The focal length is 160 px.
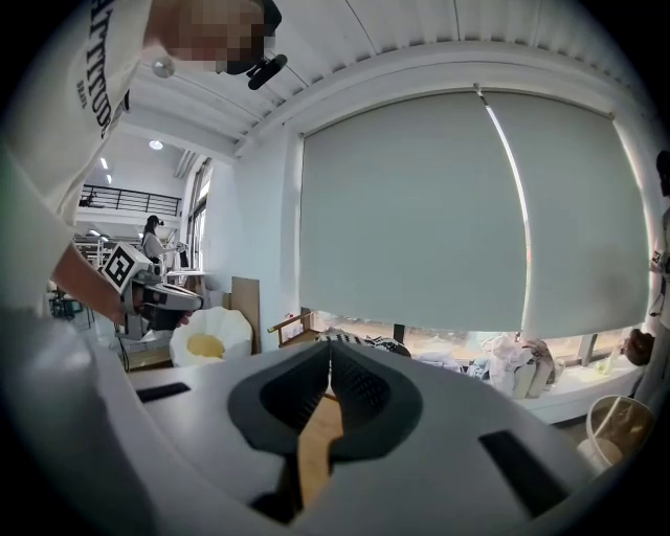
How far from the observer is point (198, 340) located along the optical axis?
1.252 metres

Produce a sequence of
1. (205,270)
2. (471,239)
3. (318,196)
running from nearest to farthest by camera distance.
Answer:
(471,239)
(318,196)
(205,270)

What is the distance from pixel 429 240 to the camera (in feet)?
2.932

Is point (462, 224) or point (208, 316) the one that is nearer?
point (462, 224)

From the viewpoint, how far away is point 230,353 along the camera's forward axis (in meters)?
1.279

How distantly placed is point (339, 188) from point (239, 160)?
177.2 centimetres

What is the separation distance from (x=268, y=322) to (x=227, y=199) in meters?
1.851

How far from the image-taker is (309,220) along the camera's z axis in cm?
140.6

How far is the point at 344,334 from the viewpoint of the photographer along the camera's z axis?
3.008ft

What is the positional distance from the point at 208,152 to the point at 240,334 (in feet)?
7.700

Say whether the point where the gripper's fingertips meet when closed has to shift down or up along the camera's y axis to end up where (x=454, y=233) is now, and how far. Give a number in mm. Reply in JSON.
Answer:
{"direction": "up", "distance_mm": 249}

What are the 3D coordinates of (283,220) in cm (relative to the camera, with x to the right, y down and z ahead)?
(-42.8, -40.5, 133.5)

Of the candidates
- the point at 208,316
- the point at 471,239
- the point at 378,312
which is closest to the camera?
the point at 471,239

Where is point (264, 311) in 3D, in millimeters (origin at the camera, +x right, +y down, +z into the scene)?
(-668, 450, 1471)

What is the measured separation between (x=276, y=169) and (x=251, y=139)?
77.7cm

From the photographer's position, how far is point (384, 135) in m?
0.998

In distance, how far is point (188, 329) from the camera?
129.4cm

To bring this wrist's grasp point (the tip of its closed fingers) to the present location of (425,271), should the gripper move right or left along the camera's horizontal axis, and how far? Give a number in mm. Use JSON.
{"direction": "right", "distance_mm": 598}

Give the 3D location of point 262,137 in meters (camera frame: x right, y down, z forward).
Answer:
(-0.845, -1.568, 1.523)

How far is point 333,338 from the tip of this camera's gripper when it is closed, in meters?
0.828

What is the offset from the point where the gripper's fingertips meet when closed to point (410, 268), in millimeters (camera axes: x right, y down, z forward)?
(519, -38, 854)

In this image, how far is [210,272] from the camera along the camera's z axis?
232.5cm

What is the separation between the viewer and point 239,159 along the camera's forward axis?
185.5 cm

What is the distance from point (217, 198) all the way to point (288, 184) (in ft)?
5.972

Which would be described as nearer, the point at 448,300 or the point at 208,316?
the point at 448,300

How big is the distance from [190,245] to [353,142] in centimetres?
585.8

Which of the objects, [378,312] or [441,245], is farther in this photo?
[378,312]
